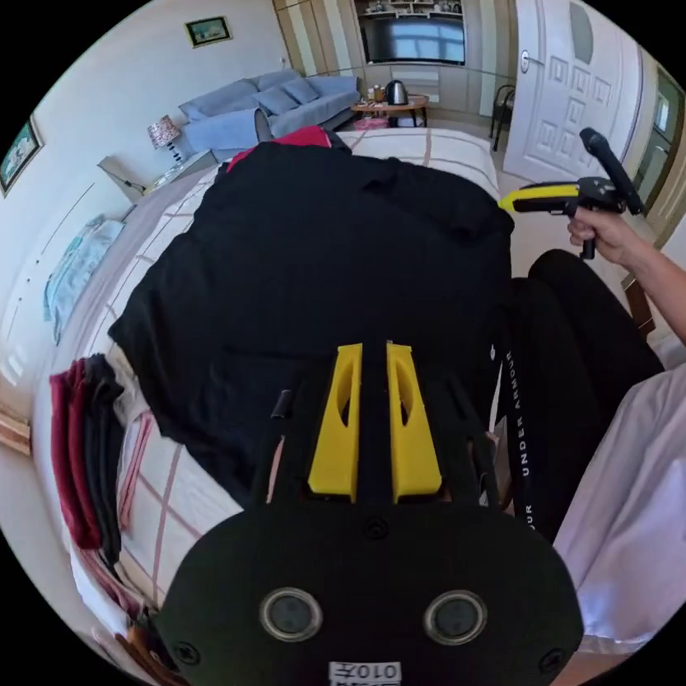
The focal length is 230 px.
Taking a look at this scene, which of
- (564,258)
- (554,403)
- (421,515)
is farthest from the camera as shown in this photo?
(564,258)

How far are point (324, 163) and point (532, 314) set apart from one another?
528 mm

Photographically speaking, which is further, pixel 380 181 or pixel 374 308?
pixel 380 181

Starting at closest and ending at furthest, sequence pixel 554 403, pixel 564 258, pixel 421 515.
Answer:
pixel 421 515
pixel 554 403
pixel 564 258

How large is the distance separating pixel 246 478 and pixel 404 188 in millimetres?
499

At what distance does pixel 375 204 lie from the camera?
0.355 metres

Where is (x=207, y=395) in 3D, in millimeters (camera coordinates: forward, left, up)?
(267, 176, -66)

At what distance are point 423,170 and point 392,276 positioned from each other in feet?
0.929

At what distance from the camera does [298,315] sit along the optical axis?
11.56 inches

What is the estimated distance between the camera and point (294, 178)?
0.442 m

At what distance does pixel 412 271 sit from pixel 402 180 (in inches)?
8.90

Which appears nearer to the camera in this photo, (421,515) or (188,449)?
(421,515)

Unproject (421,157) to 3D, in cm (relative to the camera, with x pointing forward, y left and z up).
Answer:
(41.7, -17.0, 43.7)

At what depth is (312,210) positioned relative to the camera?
1.261 ft

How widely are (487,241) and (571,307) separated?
20.1cm

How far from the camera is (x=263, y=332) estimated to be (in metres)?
0.295

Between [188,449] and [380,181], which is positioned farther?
[380,181]

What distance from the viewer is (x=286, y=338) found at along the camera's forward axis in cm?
28.3

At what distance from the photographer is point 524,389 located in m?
0.282

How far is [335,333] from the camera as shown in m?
0.270

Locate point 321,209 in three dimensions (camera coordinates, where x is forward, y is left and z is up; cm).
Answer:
(37.9, 4.3, 24.1)

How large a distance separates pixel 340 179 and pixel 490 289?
35.6 centimetres

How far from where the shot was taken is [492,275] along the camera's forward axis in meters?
0.274
